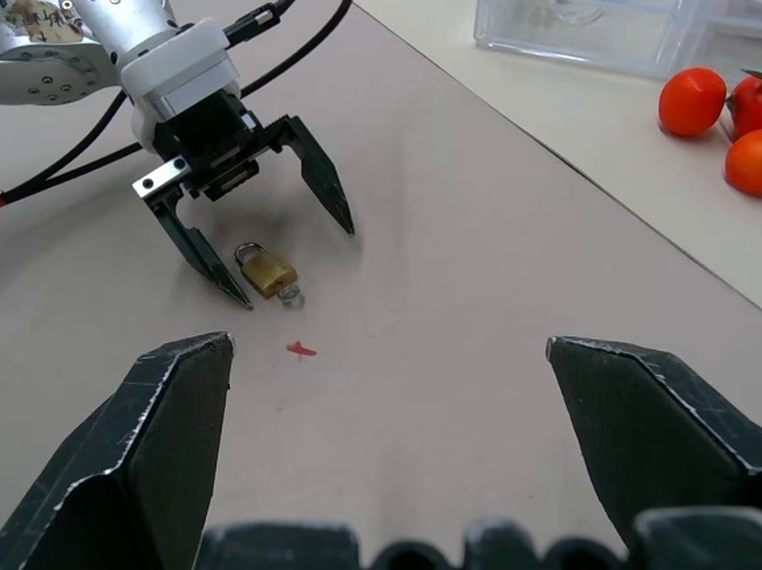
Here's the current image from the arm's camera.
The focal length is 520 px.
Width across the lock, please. around 2.3 cm
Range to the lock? around 27.6 cm
